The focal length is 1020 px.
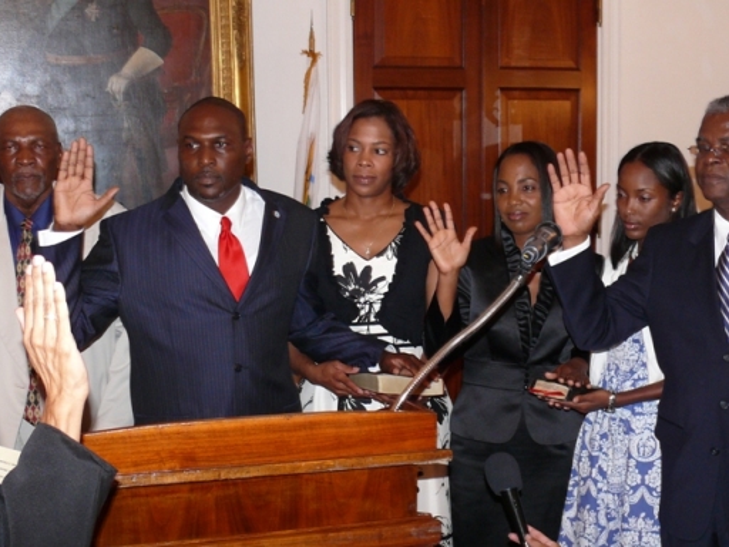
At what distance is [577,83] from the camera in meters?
5.83

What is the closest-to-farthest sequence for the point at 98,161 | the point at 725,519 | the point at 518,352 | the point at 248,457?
1. the point at 248,457
2. the point at 725,519
3. the point at 518,352
4. the point at 98,161

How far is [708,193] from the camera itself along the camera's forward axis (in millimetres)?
2977

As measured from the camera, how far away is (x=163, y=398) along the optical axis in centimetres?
311

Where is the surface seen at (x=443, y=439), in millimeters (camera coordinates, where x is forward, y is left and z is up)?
(3776, -292, -614)

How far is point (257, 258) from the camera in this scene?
3.26 m

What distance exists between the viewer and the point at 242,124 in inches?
136

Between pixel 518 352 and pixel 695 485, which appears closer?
pixel 695 485

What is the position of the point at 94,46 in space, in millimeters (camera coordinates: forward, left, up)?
(5047, 1331, 1121)

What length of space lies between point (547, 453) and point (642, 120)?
2.87 m

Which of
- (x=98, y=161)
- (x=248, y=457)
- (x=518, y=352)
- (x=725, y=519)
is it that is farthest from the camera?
(x=98, y=161)

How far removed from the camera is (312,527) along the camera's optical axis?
226 centimetres

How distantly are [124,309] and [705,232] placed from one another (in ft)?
5.79

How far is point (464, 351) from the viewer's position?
3.79 m

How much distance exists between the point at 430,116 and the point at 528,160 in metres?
1.89

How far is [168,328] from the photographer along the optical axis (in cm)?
311

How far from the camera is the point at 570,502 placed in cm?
355

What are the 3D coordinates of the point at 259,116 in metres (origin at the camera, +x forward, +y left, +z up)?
(5.35, 0.55, 0.82)

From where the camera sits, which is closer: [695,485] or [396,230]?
[695,485]

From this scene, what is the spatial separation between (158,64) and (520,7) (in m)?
2.04

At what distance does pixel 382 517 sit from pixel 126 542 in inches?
22.3

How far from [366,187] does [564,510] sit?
1361 millimetres

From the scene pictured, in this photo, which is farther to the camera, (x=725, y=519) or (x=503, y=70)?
(x=503, y=70)
